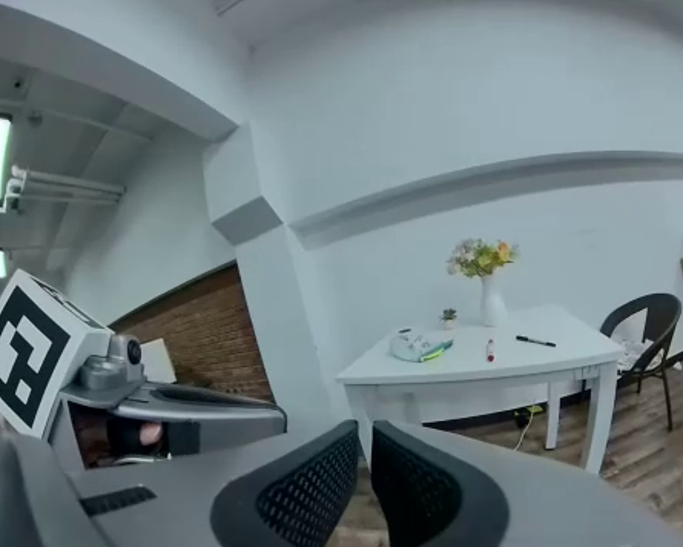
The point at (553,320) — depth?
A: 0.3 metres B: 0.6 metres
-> B: 0.6 metres
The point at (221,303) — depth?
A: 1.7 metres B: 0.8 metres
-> A: 1.7 metres
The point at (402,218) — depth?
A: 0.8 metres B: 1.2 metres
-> B: 1.2 metres
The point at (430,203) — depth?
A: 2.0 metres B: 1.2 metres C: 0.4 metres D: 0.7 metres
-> B: 1.2 metres
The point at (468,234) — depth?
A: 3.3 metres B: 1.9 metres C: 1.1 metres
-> C: 1.1 metres
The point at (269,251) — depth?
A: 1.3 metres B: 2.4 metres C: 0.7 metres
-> A: 1.3 metres
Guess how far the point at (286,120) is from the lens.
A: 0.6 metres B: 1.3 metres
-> B: 1.3 metres
